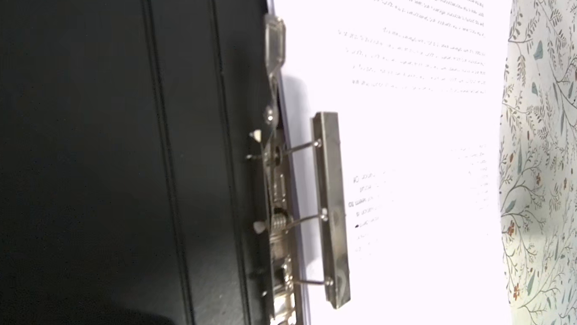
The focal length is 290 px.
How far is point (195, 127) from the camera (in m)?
0.095
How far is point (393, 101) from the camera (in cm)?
15.6
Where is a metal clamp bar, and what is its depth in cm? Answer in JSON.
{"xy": [332, 206], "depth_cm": 10.4}
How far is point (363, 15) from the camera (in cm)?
13.9
